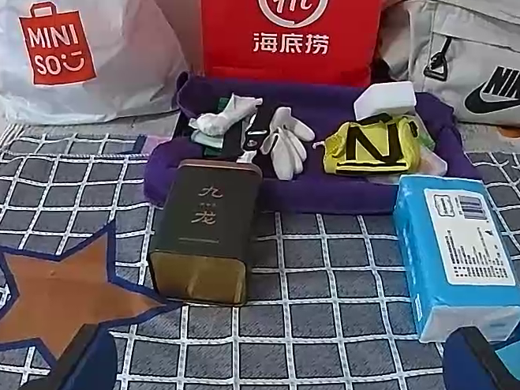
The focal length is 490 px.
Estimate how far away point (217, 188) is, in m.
0.423
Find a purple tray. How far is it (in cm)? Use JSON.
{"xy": [289, 199], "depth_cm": 48.2}
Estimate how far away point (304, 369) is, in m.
0.363
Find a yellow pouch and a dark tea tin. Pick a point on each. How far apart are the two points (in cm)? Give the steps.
Yellow pouch: pixel (368, 148), depth ≈ 54.1 cm
Dark tea tin: pixel (206, 230), depth ≈ 38.3 cm
Difference across the image ≈ 17.9 cm
Depth difference = 54.1 − 38.3 = 15.8 cm
Distance = √(difference across the image² + depth difference²) = √(17.9² + 15.8²) = 23.9 cm
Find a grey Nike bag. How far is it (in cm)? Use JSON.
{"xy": [502, 65], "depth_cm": 59.9}
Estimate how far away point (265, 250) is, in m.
0.453
